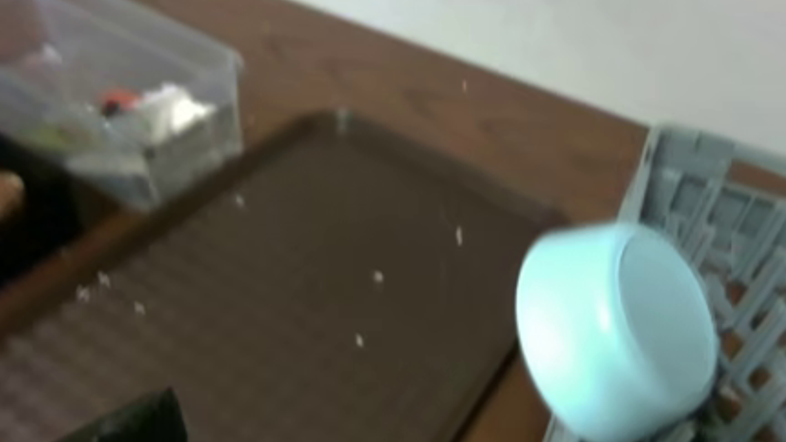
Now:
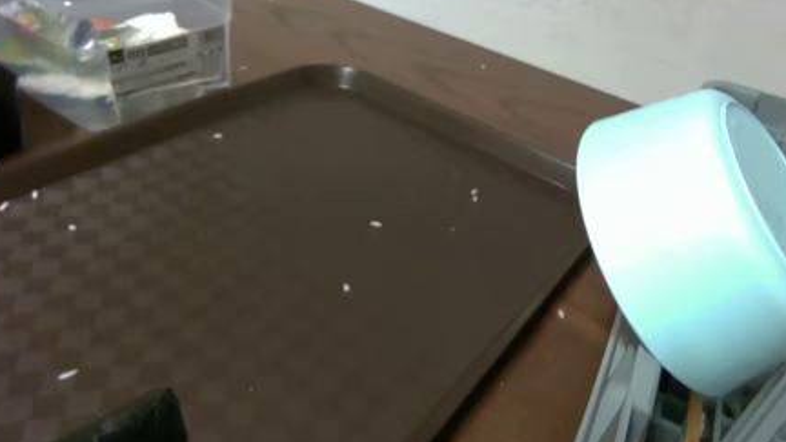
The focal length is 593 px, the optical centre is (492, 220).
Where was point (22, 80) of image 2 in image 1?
[70, 165]
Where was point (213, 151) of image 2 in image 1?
[237, 217]
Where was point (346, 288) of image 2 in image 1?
[358, 338]
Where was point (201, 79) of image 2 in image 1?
[217, 147]
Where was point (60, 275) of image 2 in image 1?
[138, 353]
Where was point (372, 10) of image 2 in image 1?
[358, 28]
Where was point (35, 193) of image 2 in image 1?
[103, 278]
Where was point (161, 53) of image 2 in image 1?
[183, 139]
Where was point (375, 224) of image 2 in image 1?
[378, 275]
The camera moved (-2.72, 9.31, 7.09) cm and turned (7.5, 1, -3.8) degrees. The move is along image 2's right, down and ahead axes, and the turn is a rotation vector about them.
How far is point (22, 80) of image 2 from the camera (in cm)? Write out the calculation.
Match in image 1: (70, 165)
Lens distortion: small
With the camera's turn undone = (70, 165) rotated by (-7.5, -1, 3.8) degrees = (59, 214)
Disparity in y = 214 - 80 = 134 px
Pixels from centre = 214 - 220 = -6 px
Depth = (focal length * move down - pixels from centre * move ahead) / disparity = (593 * 9.31 - (-6) * 7.09) / 134 = (5520.83 - (-42.54)) / 134 = 5563.37 / 134 = 41.5 cm
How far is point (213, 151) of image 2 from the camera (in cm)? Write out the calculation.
Match in image 1: (237, 217)
Lens distortion: small
With the camera's turn undone = (237, 217) rotated by (-7.5, -1, 3.8) degrees = (221, 278)
Disparity in y = 278 - 151 = 127 px
Pixels from centre = 278 - 220 = 58 px
Depth = (focal length * move down - pixels from centre * move ahead) / disparity = (593 * 9.31 - 58 * 7.09) / 127 = (5520.83 - 411.22) / 127 = 5109.61 / 127 = 40.2 cm
